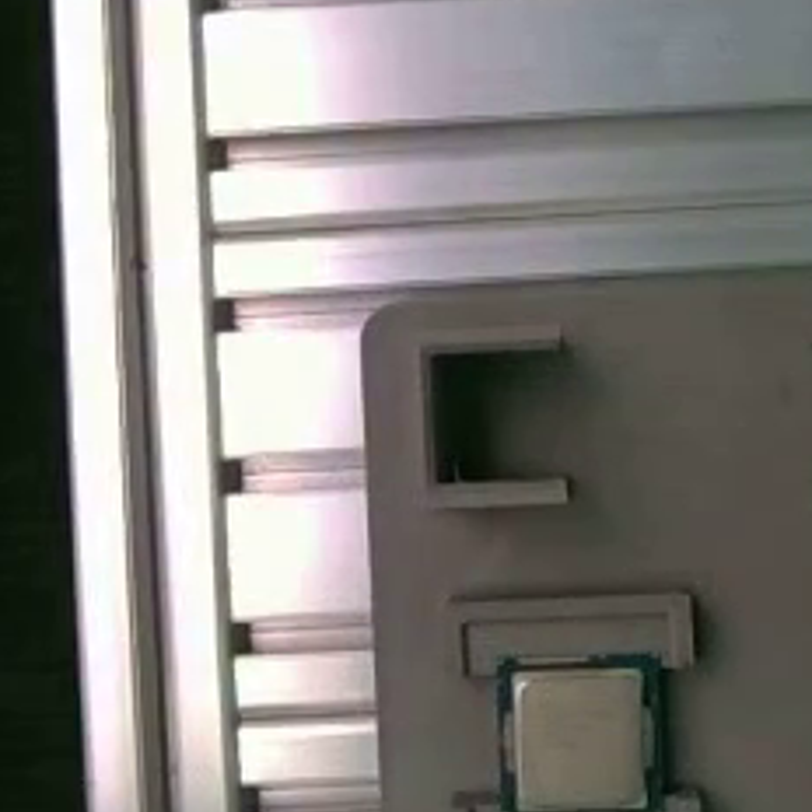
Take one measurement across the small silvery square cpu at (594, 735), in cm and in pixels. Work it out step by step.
Actual span ≈ 3.6 cm
Edge pixels: (503, 738), (660, 733)
Span in the image = √((660 − 503)² + (738 − 733)²) = 157 px
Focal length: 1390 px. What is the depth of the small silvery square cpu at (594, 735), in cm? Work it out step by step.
Distance from the camera = focal length × actual span ÷ span in the image = 1390 × 3.6 ÷ 157 = 31.9 cm
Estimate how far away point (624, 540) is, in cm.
33.4
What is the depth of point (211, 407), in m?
0.34
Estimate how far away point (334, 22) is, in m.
0.35
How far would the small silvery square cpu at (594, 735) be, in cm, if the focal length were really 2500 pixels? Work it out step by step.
Distance from the camera = focal length × actual span ÷ span in the image = 2500 × 3.6 ÷ 157 = 57.3 cm
